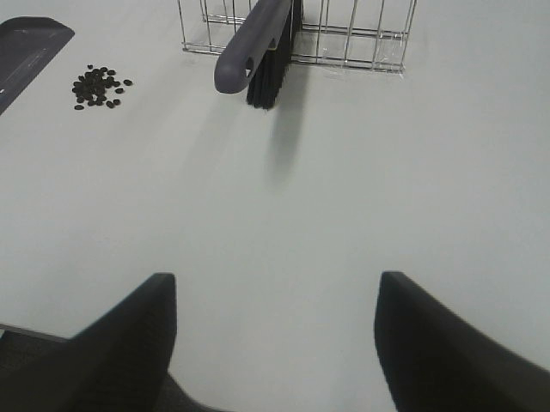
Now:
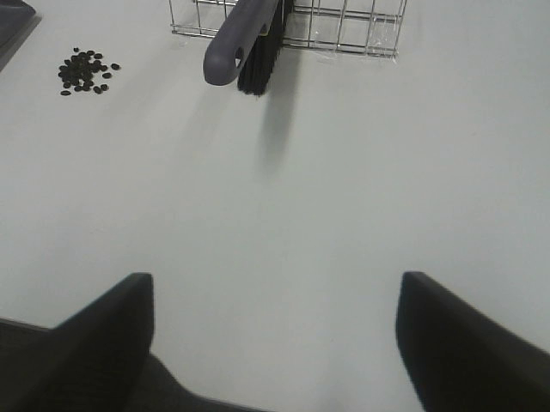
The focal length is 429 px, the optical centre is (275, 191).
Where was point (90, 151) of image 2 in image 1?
[102, 163]
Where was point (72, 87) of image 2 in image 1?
[85, 102]
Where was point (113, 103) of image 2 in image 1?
[125, 117]
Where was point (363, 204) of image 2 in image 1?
[372, 214]
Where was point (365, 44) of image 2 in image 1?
[372, 59]
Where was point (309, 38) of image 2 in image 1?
[317, 54]
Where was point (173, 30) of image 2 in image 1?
[184, 48]
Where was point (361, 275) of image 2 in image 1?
[371, 285]
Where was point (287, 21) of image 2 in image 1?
[295, 39]
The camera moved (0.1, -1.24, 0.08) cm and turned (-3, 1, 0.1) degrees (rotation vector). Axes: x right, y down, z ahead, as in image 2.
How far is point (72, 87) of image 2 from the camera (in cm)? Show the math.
In image 1: (85, 102)
Lens distortion: small
Corrected for the turn = (85, 102) rotated by (3, -1, -0.1) degrees = (73, 78)
Parallax in y = 78 - 87 = -9 px, too small to triangulate
Depth: about 52.0 cm
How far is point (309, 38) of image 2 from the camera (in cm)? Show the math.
In image 1: (317, 54)
Lens distortion: small
Corrected for the turn = (317, 54) rotated by (3, -1, -0.1) degrees = (310, 29)
Parallax in y = 29 - 38 = -9 px, too small to triangulate
Depth: about 57.3 cm
